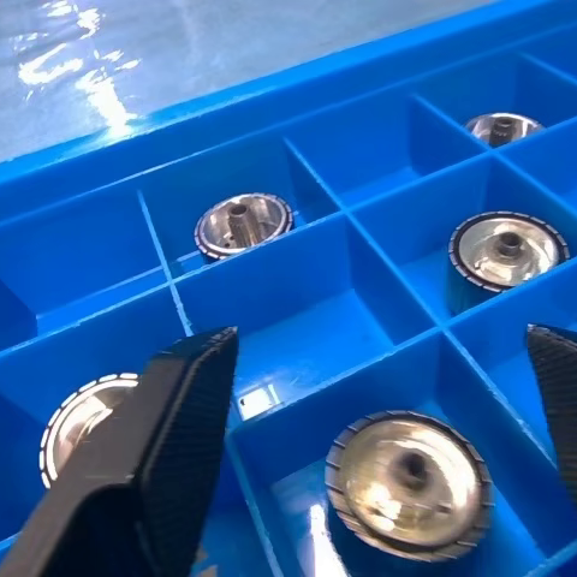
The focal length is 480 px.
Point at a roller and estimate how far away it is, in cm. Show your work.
Location: (408, 485)
Edge pixels: (329, 457), (489, 513)
Span in the image = sqrt((489 - 329)^2 + (513 - 457)^2) = 170 px
Physical span ≈ 3.8 cm
Distance = focal length * physical span / span in the image = 480 * 3.8 / 170 = 10.7 cm
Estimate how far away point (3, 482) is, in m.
0.118
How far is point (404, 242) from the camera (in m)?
0.170
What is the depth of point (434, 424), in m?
0.119
